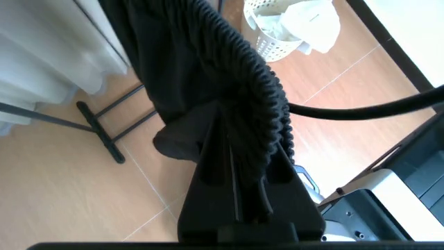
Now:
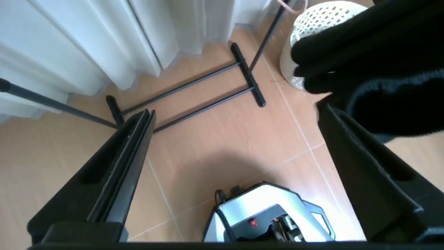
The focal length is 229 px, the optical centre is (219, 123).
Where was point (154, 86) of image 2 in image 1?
[123, 84]
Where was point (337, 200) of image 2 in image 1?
[318, 159]
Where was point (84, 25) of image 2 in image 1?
[32, 28]
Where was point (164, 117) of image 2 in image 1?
[138, 113]
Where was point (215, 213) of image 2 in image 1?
hidden
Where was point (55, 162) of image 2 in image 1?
[36, 177]
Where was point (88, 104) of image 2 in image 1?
[59, 113]
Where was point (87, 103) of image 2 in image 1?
[58, 113]
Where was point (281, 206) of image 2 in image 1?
hidden
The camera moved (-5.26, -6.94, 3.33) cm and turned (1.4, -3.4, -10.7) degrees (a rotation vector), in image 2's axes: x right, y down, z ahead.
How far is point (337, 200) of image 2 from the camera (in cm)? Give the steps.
In image 1: (318, 159)
Lens distortion: small
Without the rotation = (318, 159) rotated by (-1.4, 3.4, 10.7) degrees = (326, 185)
Disparity in y = 185 - 200 = -15 px
Pixels from centre = 185 - 123 = 62 px
Depth = (focal length * move down - pixels from centre * move ahead) / disparity = (229 * (-6.94) - 62 * 3.33) / (-15) = (-1589.26 - 206.46) / (-15) = -1795.72 / (-15) = 119.7 cm
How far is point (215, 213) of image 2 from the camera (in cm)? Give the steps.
In image 1: hidden, so can't triangulate
Depth by eye ≈ 92.6 cm
